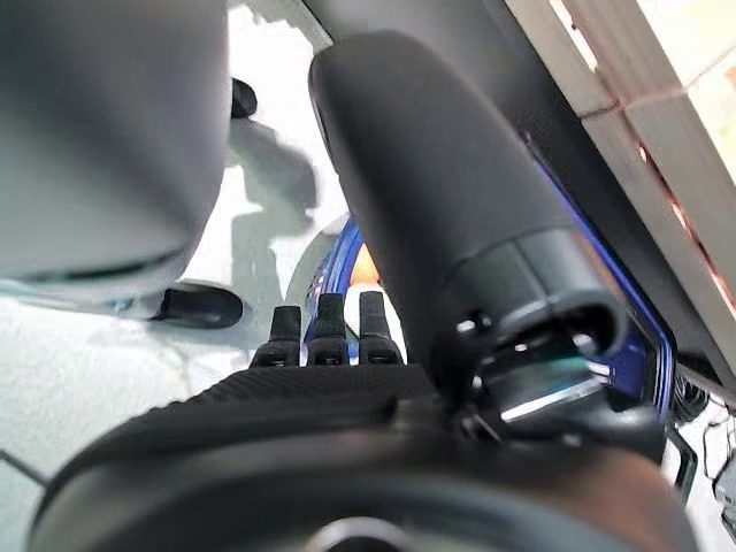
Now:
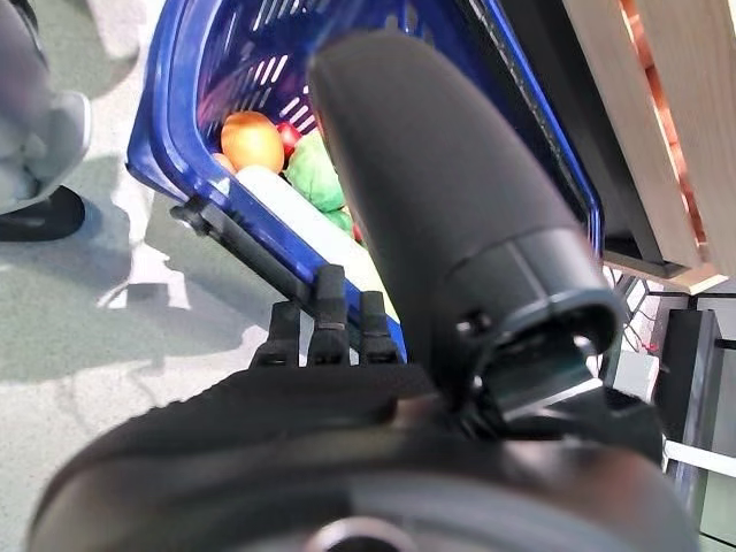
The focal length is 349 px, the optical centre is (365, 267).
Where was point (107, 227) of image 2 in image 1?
[254, 317]
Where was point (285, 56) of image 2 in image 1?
hidden
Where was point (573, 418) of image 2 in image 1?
on the gripper
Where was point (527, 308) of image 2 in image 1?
on the gripper
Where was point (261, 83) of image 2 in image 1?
hidden
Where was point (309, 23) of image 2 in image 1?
hidden
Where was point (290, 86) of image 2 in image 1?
hidden
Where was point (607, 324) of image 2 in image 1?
on the gripper
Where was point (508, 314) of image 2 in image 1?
on the gripper
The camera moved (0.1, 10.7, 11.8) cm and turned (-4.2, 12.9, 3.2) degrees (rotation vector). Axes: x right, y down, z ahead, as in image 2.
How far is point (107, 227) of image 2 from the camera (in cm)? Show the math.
In image 1: (254, 317)
Lens distortion: small
Corrected for the turn = (254, 317) rotated by (4.2, -12.9, -3.2) degrees = (163, 304)
Parallax in y = 304 − 227 = 77 px
Pixels from centre = 304 − 267 = 37 px
Depth = (focal length × move down − pixels from centre × move ahead) ÷ parallax = (349 × 10.7 − 37 × 11.8) ÷ 77 = (3734.3 − 436.6) ÷ 77 = 3297.7 ÷ 77 = 42.8 cm
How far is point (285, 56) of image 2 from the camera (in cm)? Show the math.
In image 1: hidden, so can't triangulate
Estimated depth ≈ 38.0 cm
